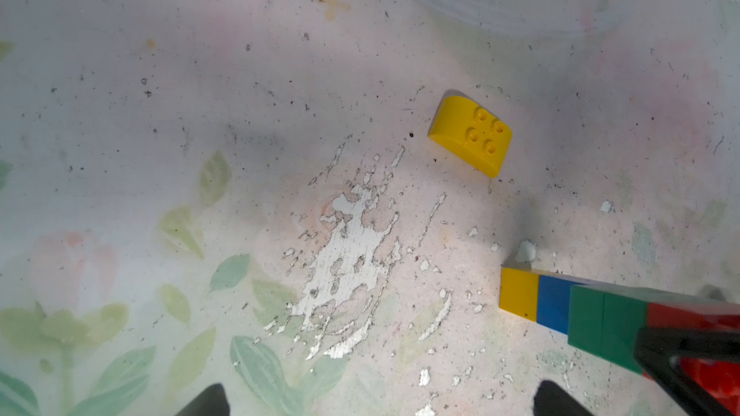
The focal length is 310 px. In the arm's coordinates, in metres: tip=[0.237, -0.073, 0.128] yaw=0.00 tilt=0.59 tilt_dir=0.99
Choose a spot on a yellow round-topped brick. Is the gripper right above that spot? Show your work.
Yellow round-topped brick: at (466, 129)
Going straight down, the gripper lands at: (319, 295)
Offset right in the image ≈ 0.101 m
Offset up in the image ≈ 0.105 m
Image right, in the arm's axes = (cos(yaw), sin(yaw)) = (cos(0.00), sin(0.00)) = (1.000, 0.000)
Image up, in the arm's axes = (-sin(yaw), cos(yaw)) = (0.000, 1.000)
Move = offset right * image right + offset up * image up = 0.101 * (1.000, 0.000) + 0.105 * (0.000, 1.000) = (0.101, 0.105) m
Goal = tip + move = (0.237, -0.073) + (0.101, 0.105) = (0.338, 0.032) m
Length of the move = sqrt(0.101^2 + 0.105^2) = 0.146 m
Lined up (within 0.02 m)? 0.146 >= 0.02, so no
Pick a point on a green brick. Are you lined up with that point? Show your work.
Green brick: at (587, 297)
Going straight down, the gripper lands at: (319, 295)
Offset right in the image ≈ 0.132 m
Offset up in the image ≈ 0.006 m
Image right, in the arm's axes = (cos(yaw), sin(yaw)) = (cos(0.00), sin(0.00)) = (1.000, 0.000)
Image up, in the arm's axes = (-sin(yaw), cos(yaw)) = (0.000, 1.000)
Move = offset right * image right + offset up * image up = 0.132 * (1.000, 0.000) + 0.006 * (0.000, 1.000) = (0.132, 0.006) m
Goal = tip + move = (0.237, -0.073) + (0.132, 0.006) = (0.369, -0.067) m
Length of the move = sqrt(0.132^2 + 0.006^2) = 0.132 m
Lined up (within 0.02 m)? 0.132 >= 0.02, so no
